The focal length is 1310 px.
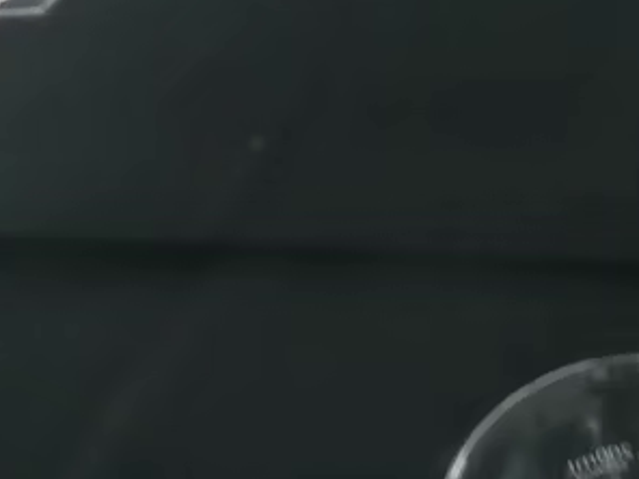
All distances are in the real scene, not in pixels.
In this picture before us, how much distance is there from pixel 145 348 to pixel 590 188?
163 millimetres

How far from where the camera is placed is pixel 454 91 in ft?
1.729

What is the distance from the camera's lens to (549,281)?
42.1 centimetres

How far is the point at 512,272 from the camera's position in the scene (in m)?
0.431

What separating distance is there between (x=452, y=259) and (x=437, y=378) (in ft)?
0.183

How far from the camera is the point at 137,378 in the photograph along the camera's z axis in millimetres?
449

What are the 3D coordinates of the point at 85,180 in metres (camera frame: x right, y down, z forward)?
(-0.096, -0.024, 0.561)

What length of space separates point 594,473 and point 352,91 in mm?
307

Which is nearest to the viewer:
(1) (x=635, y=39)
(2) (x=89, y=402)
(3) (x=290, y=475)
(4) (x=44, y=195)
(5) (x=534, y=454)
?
(5) (x=534, y=454)

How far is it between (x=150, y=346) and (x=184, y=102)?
0.518 ft

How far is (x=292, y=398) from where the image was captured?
0.418 metres

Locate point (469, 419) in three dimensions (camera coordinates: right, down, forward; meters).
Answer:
(0.044, 0.054, 0.386)

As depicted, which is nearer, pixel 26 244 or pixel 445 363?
pixel 445 363

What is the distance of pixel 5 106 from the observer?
0.632 m

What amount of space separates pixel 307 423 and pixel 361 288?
62 millimetres

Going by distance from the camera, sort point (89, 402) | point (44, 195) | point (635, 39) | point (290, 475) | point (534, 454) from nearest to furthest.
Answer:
point (534, 454) < point (290, 475) < point (89, 402) < point (635, 39) < point (44, 195)

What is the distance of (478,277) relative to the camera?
434mm

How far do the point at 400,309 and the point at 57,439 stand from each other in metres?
0.119

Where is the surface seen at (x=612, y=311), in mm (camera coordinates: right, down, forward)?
(91, 22, 402)

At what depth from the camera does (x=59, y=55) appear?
2.159 feet

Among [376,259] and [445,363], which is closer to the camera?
[445,363]

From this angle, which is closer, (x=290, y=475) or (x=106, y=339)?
(x=290, y=475)

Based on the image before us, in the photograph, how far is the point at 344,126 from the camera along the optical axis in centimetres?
53.2
